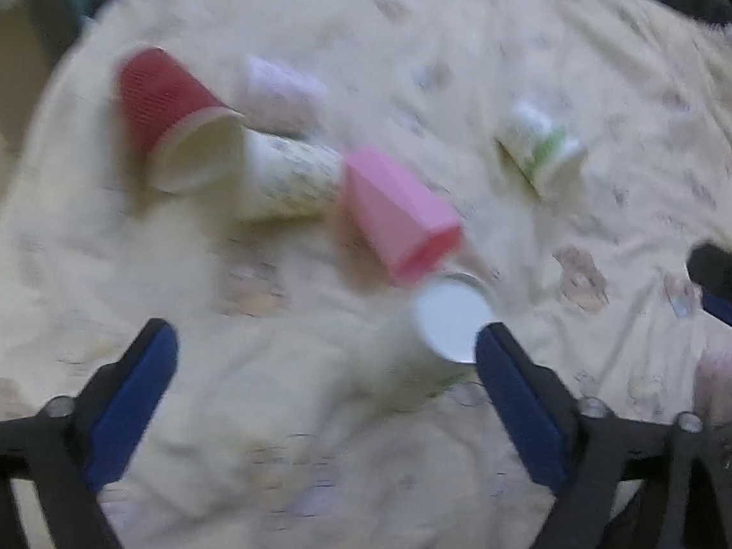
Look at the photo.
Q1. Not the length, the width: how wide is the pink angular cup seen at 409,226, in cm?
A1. Looks like 5.7 cm.

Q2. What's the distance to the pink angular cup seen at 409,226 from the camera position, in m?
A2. It's roughly 0.257 m from the lens.

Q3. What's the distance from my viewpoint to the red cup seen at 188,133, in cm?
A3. It's about 27.1 cm away.

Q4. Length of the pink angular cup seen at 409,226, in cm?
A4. Best guess, 10.5 cm.

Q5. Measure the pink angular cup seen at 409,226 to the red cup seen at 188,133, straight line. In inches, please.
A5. That's roughly 6.7 in.

